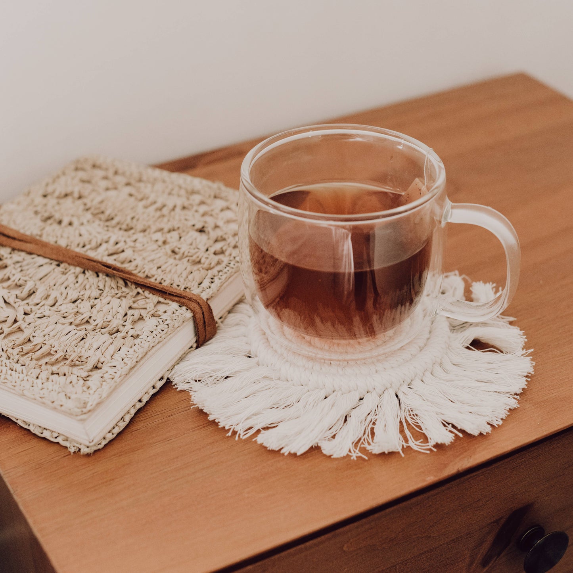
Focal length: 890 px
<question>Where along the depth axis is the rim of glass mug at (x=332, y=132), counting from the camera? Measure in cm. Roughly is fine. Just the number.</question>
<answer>43</answer>
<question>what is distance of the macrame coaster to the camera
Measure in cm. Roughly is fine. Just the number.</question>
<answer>39</answer>
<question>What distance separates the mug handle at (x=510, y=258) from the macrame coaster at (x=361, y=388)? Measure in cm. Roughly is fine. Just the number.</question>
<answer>9</answer>
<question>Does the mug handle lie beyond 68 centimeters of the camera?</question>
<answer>no</answer>
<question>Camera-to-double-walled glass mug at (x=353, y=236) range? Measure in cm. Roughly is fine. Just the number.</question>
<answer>36</answer>
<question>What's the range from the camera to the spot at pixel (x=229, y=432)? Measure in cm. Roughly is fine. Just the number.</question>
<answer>39</answer>
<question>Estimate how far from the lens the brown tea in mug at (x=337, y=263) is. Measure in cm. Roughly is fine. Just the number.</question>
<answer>37</answer>
